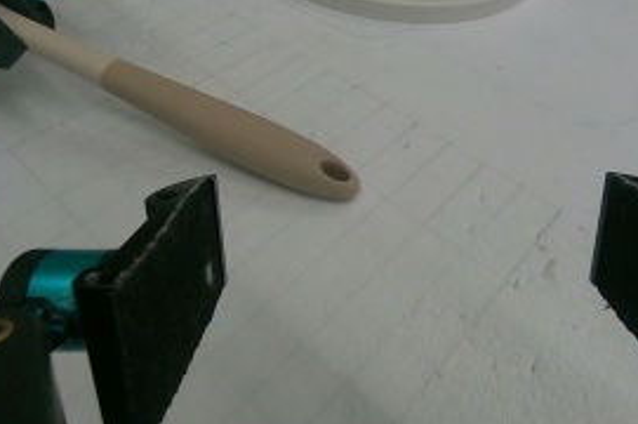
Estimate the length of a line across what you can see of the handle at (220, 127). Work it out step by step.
Actual span ≈ 16.1 cm
Endpoints: (17, 35), (358, 190)
Span in the image = sqrt((358 - 17)^2 + (190 - 35)^2) = 375 px
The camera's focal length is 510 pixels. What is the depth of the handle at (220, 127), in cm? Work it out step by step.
Depth = focal length * actual span / span in the image = 510 * 16.1 / 375 = 21.9 cm
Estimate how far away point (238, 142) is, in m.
0.209
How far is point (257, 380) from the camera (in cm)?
16.4
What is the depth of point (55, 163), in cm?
21.8
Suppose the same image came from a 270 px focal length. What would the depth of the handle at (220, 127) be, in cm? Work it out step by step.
Depth = focal length * actual span / span in the image = 270 * 16.1 / 375 = 11.6 cm
